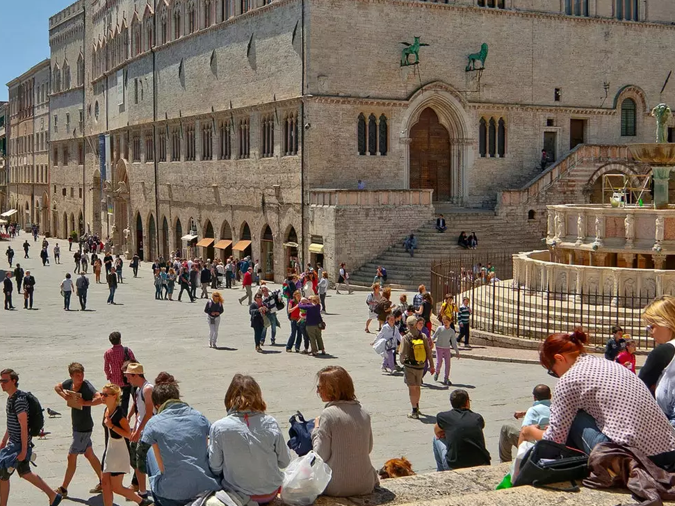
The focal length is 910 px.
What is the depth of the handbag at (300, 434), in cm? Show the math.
Edge pixels: (301, 412), (298, 455)
Actual size ≈ 37.7 cm
Apparent size = sqrt((301 - 298)^2 + (455 - 412)^2) = 43 px
Depth = focal length * actual size / apparent size = 910 * 37.7 / 43 = 797.8 cm
